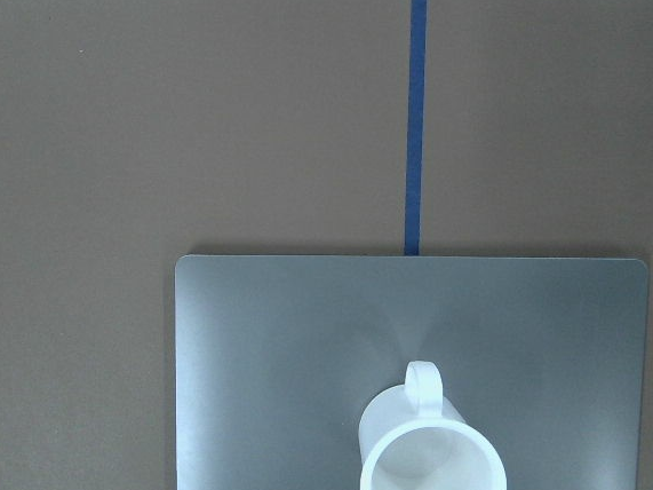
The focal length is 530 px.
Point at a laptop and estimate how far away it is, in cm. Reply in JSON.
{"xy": [287, 362], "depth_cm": 35.3}
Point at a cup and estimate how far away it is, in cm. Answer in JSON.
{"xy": [431, 452], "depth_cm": 33.8}
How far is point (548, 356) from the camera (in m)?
0.345
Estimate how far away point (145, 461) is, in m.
0.372
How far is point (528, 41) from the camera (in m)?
0.342
